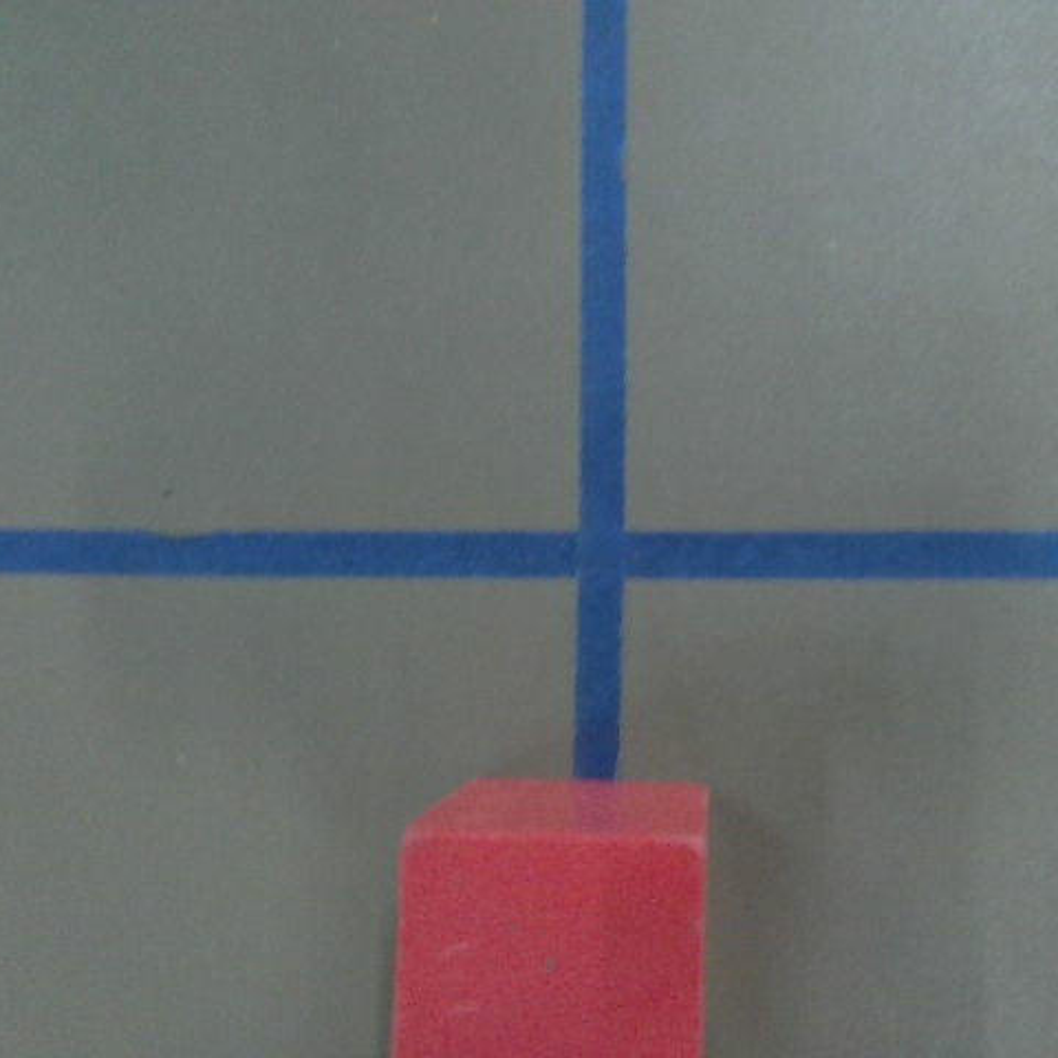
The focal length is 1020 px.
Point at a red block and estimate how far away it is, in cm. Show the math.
Position in the image: (552, 942)
Edge pixels: (402, 917), (704, 923)
Apparent size = sqrt((704 - 402)^2 + (923 - 917)^2) = 302 px
Real size: about 5.0 cm
Depth = focal length * real size / apparent size = 1020 * 5.0 / 302 = 16.9 cm
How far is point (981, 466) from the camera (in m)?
0.21
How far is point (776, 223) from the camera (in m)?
0.22
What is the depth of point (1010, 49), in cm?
22.0
